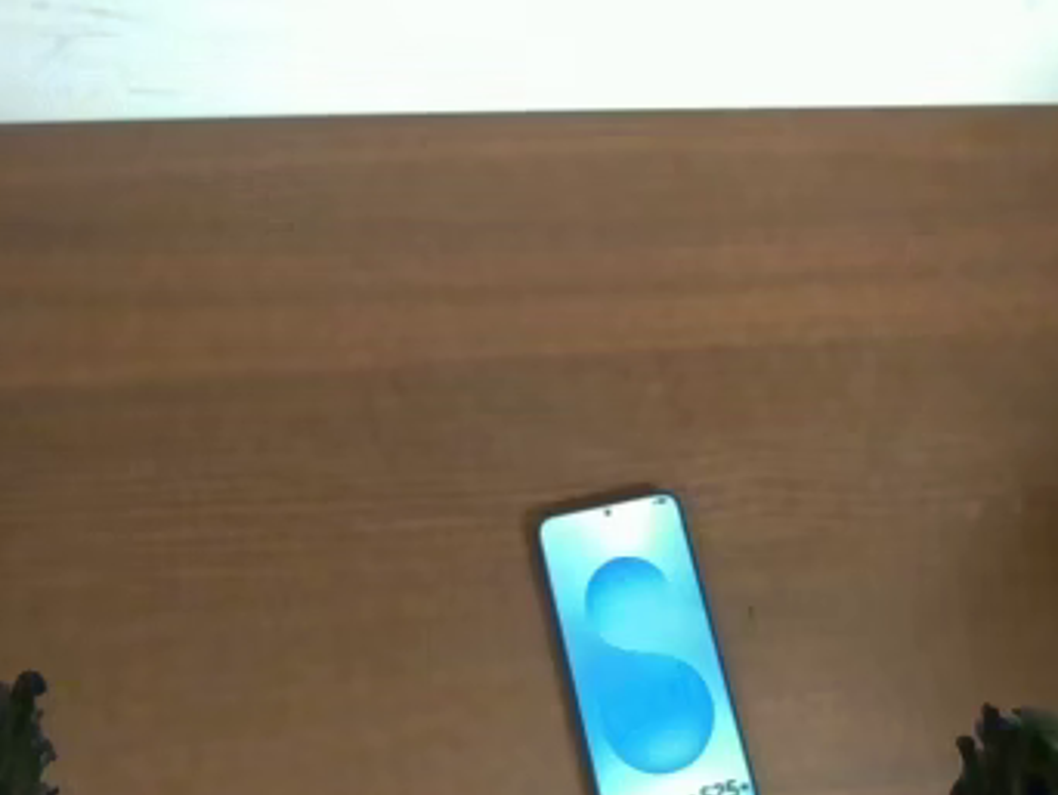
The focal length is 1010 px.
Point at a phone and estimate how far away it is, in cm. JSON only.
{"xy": [638, 644], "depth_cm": 48.7}
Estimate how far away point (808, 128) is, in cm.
60.3
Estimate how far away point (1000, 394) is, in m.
0.56
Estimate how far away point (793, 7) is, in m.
0.52
